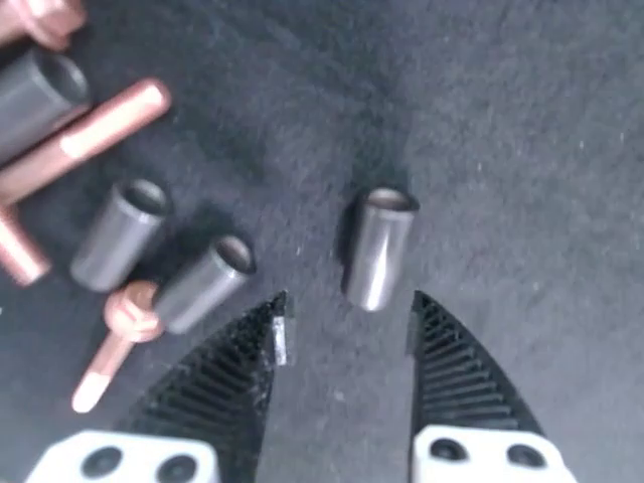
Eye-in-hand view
Q1. So how long's the dark sleeve?
A1. Around 1.5 inches, longest side.

Q2. Edge to edge, how wide is the dark sleeve?
A2. Probably around 0.7 inches.

